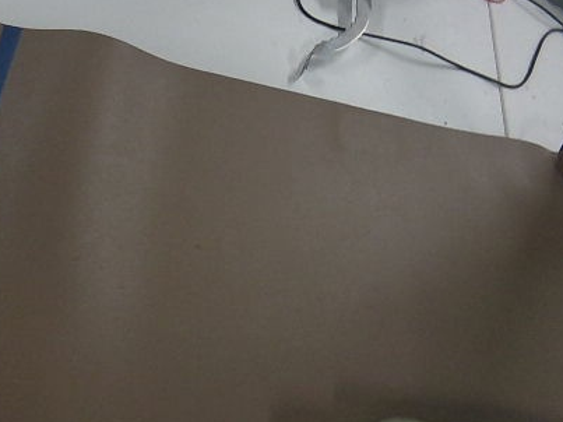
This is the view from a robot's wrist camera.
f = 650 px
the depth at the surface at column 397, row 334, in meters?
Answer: Approximately 0.362 metres.
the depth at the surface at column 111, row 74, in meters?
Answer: Approximately 0.373 metres.
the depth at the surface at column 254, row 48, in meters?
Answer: Approximately 0.552 metres.
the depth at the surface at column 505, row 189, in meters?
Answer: Approximately 0.429 metres.
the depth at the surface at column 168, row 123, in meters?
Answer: Approximately 0.372 metres.
